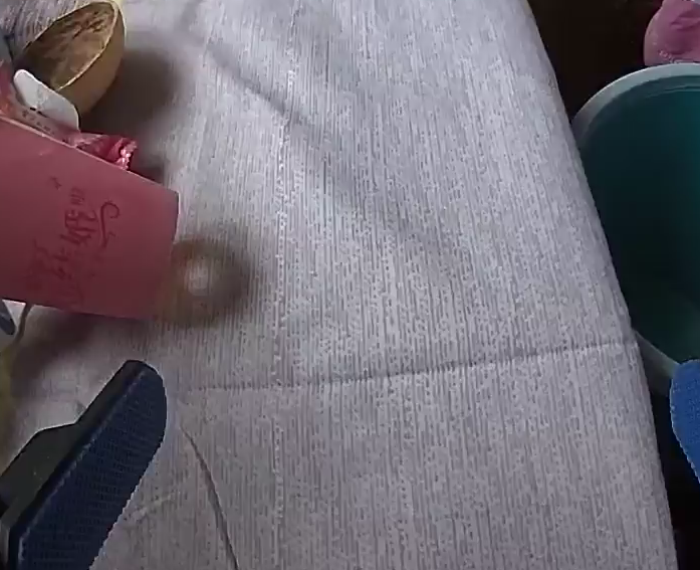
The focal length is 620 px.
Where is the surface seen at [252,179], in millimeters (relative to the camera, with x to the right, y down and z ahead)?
(-44, -47, 273)

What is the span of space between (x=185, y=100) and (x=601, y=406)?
0.803 feet

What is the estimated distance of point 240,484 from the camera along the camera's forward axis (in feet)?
0.696

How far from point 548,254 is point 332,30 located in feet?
0.567

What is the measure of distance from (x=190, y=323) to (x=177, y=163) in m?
0.086

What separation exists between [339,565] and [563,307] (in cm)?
12.5

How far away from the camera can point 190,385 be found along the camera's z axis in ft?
0.760

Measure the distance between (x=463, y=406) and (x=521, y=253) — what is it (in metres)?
0.066

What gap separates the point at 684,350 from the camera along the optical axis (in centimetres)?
45.0

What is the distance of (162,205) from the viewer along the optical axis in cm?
22.0

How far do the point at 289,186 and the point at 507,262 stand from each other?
10.0cm

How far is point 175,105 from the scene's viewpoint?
0.305 m

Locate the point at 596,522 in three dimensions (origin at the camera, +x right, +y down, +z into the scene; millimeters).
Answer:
(81, 84, 189)

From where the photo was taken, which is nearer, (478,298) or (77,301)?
(77,301)

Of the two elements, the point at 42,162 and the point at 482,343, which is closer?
the point at 42,162

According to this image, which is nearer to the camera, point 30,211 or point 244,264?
point 30,211

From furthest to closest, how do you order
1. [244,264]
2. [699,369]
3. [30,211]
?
[244,264], [30,211], [699,369]

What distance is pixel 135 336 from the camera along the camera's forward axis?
0.243 m

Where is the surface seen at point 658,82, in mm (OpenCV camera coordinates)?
(195, -125, 342)

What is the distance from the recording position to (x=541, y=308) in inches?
8.91

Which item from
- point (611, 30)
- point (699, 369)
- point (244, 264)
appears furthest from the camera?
point (611, 30)

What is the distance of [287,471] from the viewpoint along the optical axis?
0.213 metres

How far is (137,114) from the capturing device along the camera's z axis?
0.306m
